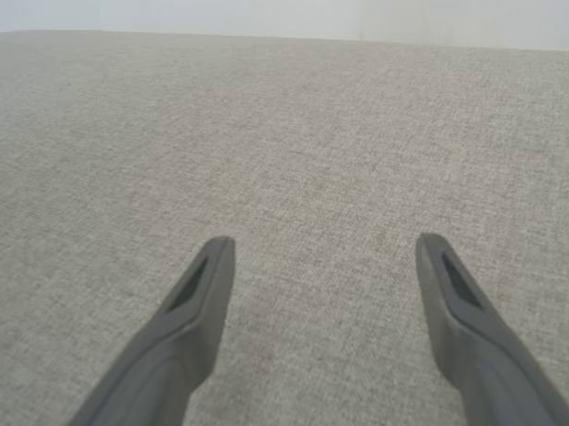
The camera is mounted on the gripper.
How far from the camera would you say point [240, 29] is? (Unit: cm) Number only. 61.2
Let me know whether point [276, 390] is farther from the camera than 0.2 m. No
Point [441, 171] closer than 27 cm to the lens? Yes
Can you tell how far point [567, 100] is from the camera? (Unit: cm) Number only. 18.1
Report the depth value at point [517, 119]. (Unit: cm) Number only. 17.0
